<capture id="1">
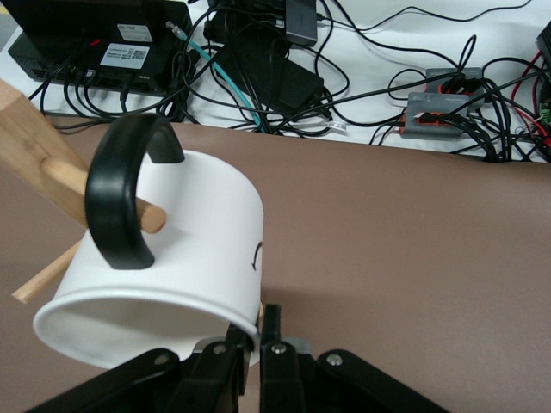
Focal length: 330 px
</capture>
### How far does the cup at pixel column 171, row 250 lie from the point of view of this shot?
12.6 centimetres

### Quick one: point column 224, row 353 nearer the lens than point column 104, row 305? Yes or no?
yes

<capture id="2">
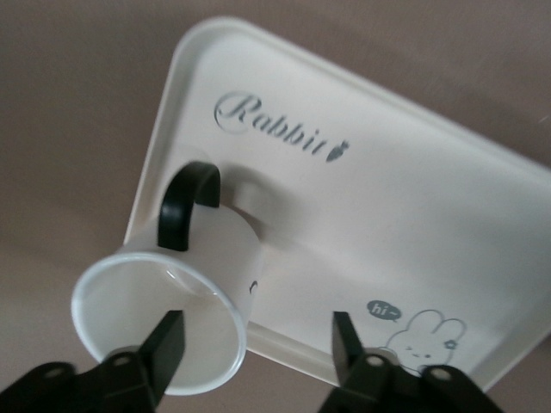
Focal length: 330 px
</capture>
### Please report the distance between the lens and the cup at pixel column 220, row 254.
18.3 centimetres

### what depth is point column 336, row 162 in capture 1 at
51.5 centimetres

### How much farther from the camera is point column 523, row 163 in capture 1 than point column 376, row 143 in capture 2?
30.6 centimetres

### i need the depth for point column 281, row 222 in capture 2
23.8 centimetres

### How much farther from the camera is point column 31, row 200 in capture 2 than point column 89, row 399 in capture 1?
16.6 centimetres

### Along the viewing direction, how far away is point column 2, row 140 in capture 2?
24.0 centimetres

